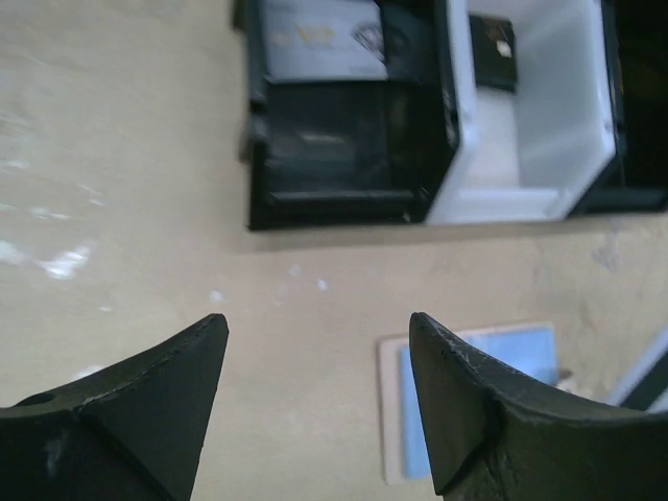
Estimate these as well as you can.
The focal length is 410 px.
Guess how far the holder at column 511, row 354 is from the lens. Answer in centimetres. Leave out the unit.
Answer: 32.7
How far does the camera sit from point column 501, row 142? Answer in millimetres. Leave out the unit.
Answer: 335
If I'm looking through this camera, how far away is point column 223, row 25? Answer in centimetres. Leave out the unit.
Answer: 27.1
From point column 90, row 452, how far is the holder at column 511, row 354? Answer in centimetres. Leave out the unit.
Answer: 32.2
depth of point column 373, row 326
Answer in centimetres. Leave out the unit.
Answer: 29.3
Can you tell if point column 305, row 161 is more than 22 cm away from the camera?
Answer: yes
